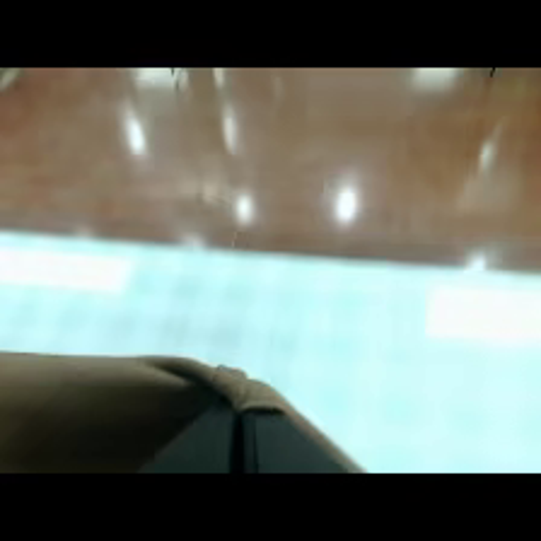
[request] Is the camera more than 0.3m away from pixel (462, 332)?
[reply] Yes
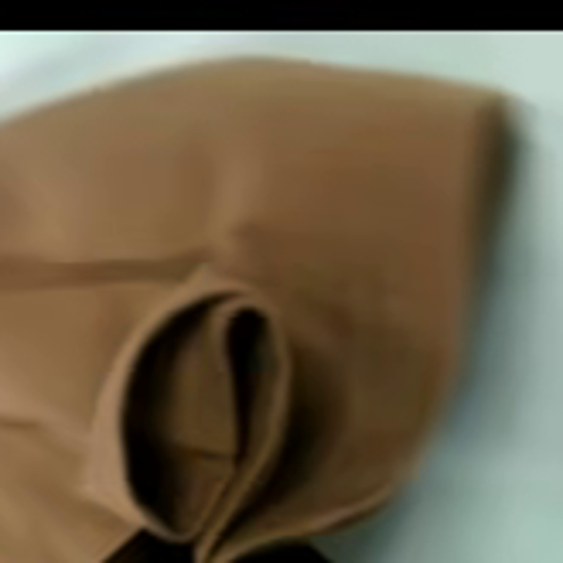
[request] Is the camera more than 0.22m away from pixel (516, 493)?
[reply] No
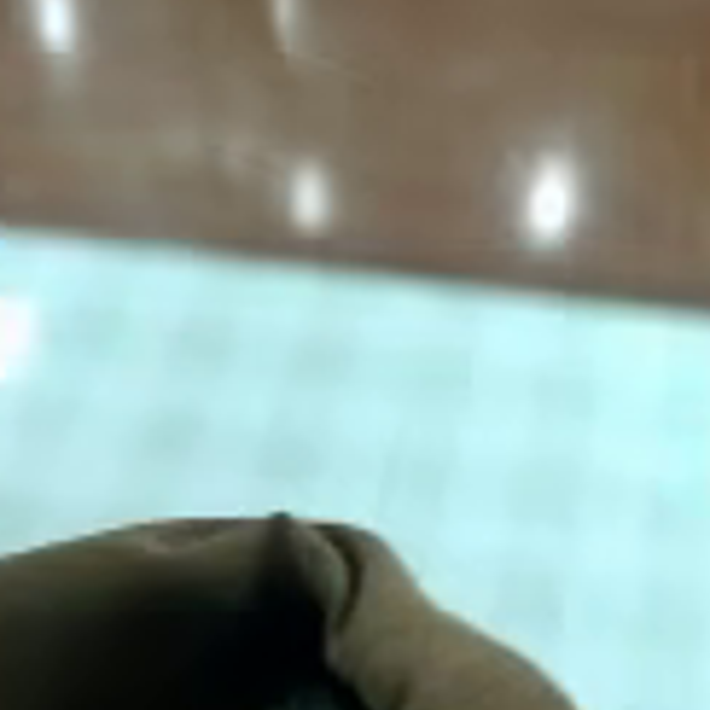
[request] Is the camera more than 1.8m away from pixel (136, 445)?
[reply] No
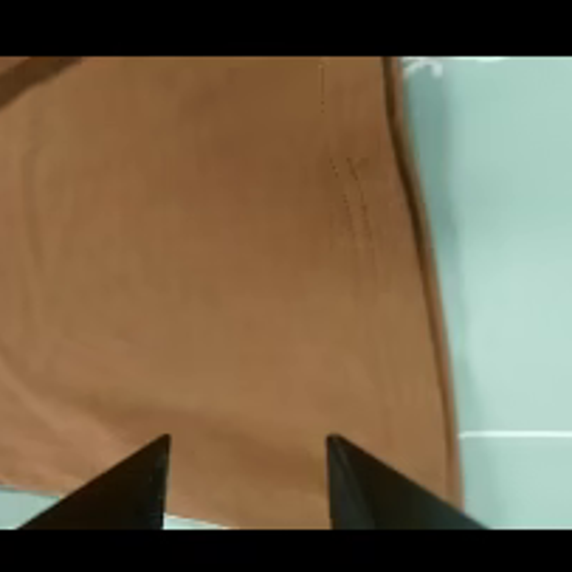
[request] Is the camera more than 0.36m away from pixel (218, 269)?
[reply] No
